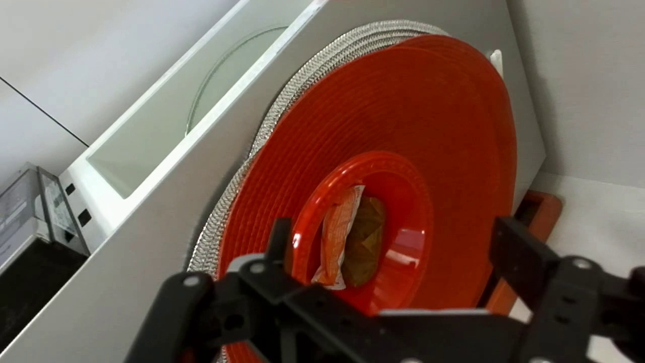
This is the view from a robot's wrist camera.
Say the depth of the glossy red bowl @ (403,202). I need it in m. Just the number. 0.295
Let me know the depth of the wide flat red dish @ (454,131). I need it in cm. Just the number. 38.3
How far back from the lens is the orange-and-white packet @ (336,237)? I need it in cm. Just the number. 28.7
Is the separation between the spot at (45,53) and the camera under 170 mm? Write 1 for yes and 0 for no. 0
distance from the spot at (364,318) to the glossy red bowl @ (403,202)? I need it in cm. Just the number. 21.6
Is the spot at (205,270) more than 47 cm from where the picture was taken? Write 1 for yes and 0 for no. 0
